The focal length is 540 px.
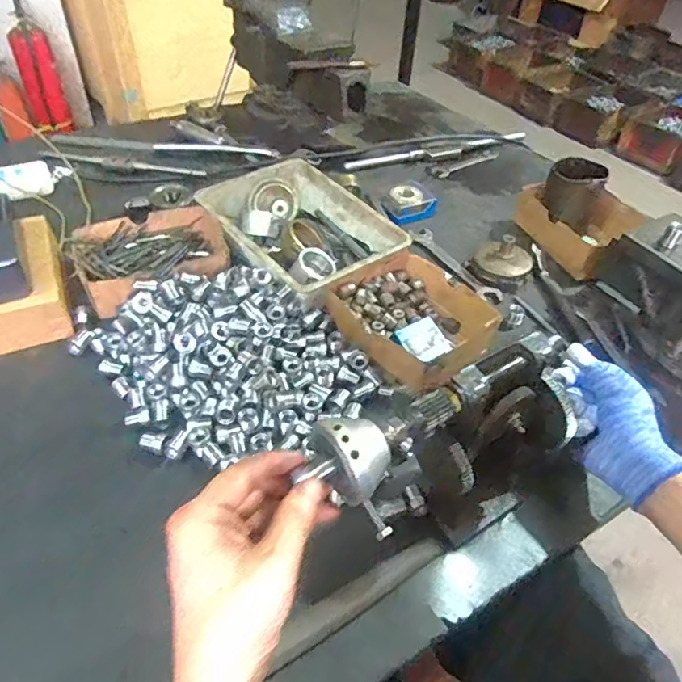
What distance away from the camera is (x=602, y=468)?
461 millimetres

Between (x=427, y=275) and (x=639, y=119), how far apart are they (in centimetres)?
231.1

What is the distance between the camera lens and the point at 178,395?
53.4cm

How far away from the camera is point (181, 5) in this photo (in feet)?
6.253

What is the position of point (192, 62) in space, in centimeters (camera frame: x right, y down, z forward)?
(-57.2, -107.4, 206.7)

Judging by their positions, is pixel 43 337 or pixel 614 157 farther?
pixel 614 157

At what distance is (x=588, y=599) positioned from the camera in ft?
1.573

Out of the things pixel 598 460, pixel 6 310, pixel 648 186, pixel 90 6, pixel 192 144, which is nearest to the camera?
pixel 598 460

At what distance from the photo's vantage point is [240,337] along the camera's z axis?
0.572 meters

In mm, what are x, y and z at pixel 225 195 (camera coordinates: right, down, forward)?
(-154, -194, 713)

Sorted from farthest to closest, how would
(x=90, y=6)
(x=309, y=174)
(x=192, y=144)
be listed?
1. (x=90, y=6)
2. (x=192, y=144)
3. (x=309, y=174)

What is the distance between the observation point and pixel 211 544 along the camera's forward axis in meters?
0.257

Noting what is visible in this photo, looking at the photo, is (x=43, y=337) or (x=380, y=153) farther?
(x=380, y=153)

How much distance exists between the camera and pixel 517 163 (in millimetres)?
960

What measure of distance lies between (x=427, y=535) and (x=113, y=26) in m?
2.073

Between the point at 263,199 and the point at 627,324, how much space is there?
505mm

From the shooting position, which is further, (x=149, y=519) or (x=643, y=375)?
(x=643, y=375)

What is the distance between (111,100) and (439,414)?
7.479ft

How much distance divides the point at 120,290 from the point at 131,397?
140mm

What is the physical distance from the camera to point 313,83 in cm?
98.8

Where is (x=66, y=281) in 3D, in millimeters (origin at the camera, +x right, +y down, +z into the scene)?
(-324, -70, 633)

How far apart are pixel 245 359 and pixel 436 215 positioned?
1.342 ft

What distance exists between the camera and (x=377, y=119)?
1.083 metres
